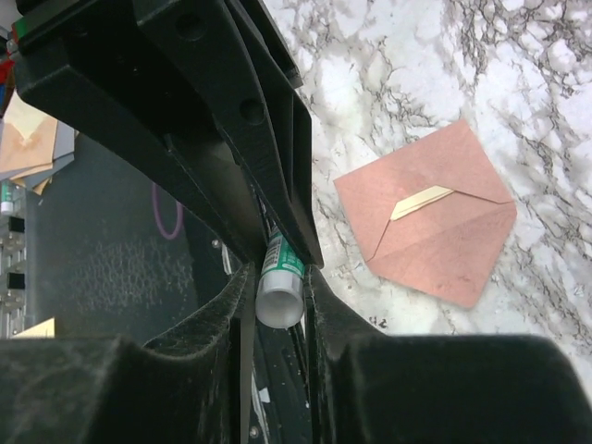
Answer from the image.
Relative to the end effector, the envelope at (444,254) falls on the right.
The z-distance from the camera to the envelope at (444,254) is 0.373 meters.
